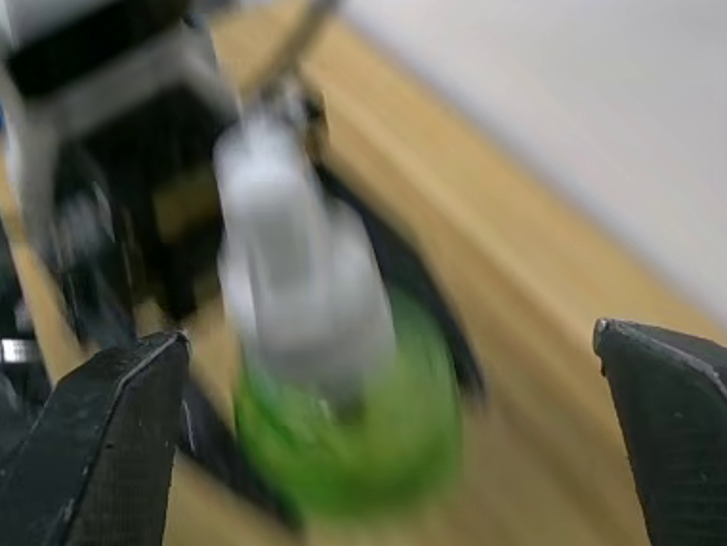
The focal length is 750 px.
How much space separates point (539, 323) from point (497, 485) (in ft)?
0.296

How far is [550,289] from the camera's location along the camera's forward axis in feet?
1.260

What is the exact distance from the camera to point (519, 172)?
1.466ft

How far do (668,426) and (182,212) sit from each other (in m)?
0.119

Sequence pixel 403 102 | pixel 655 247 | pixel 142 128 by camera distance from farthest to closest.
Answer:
pixel 403 102 > pixel 655 247 > pixel 142 128

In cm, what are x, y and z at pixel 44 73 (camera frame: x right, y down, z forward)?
(-6.2, -3.9, 14.1)

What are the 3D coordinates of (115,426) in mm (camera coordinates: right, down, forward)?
(-25, 15, 73)

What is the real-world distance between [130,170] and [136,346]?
0.083 meters

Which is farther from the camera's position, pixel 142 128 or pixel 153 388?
pixel 142 128

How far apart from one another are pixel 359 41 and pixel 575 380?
33.3cm

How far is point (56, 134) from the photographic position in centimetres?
15.8

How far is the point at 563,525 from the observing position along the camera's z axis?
0.984ft

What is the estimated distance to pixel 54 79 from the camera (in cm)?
14.4

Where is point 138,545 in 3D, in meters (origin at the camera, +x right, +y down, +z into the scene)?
(-0.023, 0.028, 0.076)

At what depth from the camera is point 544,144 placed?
0.459 m

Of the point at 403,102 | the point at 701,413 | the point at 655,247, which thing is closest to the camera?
the point at 701,413

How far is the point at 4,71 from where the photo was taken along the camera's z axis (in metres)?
0.137

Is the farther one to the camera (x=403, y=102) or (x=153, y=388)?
(x=403, y=102)

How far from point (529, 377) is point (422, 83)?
0.255m

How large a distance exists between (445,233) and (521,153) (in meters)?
0.084

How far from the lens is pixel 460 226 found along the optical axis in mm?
425

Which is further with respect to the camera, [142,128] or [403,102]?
[403,102]

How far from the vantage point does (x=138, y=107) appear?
162 millimetres
